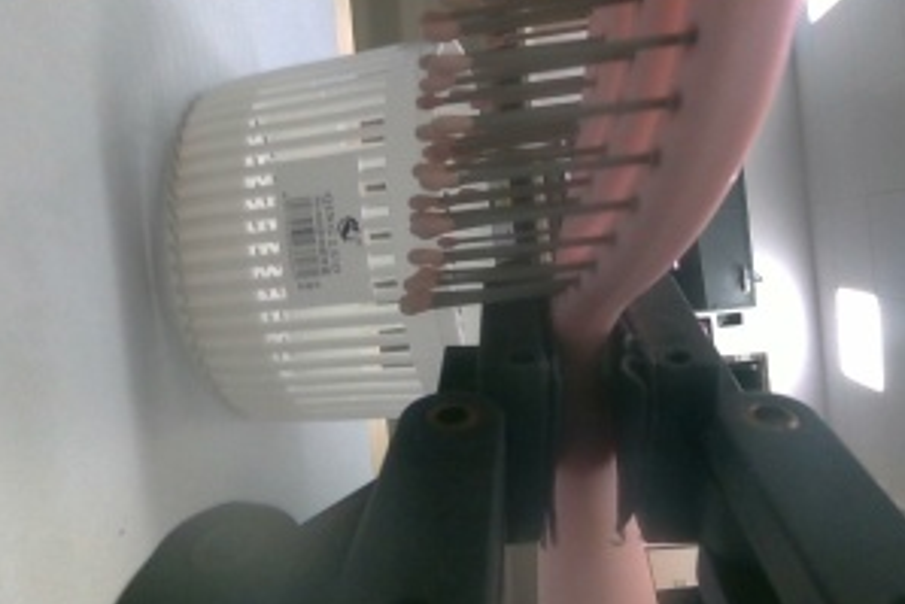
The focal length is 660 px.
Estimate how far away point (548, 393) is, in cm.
7.9
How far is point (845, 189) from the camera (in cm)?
380.1
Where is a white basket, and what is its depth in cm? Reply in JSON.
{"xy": [290, 186], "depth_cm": 22.4}
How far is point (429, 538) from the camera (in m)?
0.053
